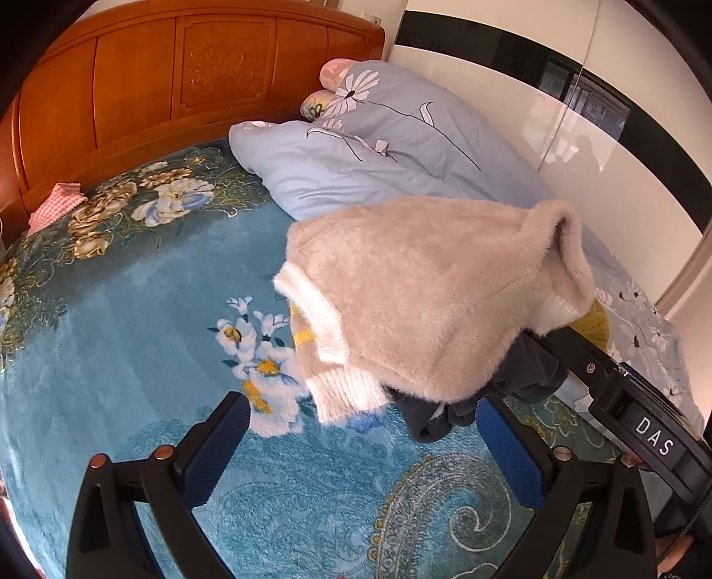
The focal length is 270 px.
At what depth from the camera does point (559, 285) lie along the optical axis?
0.218m

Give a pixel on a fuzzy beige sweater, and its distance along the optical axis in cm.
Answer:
(427, 294), 21.7 cm

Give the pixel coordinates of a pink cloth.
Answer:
[56, 207]

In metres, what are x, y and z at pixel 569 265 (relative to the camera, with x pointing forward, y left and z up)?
(0.209, -0.207, 0.047)

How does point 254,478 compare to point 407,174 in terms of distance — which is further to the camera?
point 407,174

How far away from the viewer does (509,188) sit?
65.8 cm

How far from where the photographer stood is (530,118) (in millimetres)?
903

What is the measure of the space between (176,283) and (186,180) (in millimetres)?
371

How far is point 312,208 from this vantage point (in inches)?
17.41

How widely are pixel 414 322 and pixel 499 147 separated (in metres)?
0.728

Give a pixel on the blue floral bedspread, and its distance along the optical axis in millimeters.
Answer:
[134,334], 258 millimeters

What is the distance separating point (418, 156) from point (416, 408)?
0.655m

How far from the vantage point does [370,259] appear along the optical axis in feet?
0.859

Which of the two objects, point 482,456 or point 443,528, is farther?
point 482,456

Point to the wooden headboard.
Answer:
(156,89)

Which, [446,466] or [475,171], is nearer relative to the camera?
[446,466]

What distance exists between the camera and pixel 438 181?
503mm

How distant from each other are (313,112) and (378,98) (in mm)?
362

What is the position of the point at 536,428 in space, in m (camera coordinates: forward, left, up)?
(0.286, -0.235, -0.154)

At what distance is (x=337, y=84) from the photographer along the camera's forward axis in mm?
744

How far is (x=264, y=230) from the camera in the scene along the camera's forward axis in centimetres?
43.5
